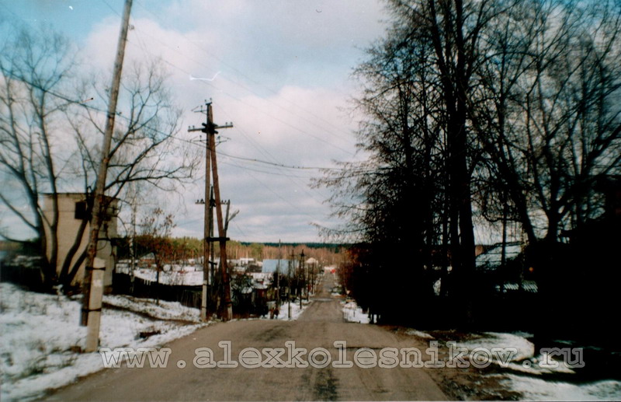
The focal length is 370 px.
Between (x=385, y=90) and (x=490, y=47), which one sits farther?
(x=385, y=90)

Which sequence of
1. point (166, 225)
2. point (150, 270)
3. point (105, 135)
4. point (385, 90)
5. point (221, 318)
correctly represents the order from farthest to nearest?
1. point (150, 270)
2. point (166, 225)
3. point (221, 318)
4. point (385, 90)
5. point (105, 135)

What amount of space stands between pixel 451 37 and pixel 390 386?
837cm

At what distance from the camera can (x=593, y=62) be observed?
711cm

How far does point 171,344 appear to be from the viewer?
352 inches

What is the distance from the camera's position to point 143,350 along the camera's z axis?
800cm

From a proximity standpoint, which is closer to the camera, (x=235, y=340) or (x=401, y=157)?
(x=235, y=340)

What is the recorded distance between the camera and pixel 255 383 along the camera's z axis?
224 inches

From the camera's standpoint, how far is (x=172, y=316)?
18422 mm

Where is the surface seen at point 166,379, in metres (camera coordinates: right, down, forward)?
(-2.27, 2.81, 5.88)

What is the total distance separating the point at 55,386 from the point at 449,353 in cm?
729

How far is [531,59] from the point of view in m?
8.00

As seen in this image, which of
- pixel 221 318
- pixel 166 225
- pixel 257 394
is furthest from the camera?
pixel 166 225

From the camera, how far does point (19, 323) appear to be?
926 cm

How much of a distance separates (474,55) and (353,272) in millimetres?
17381

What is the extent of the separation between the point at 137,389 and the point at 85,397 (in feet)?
2.10

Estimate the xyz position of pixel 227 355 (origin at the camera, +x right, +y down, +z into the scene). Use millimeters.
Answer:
(-1703, 3152, 7602)

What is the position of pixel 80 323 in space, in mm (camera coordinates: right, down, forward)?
(-6362, 3390, 10297)

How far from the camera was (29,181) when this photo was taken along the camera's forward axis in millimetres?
15617

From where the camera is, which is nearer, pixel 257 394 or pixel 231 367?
pixel 257 394

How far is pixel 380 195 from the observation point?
44.0ft

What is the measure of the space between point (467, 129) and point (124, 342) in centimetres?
992

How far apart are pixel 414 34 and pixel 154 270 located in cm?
4588
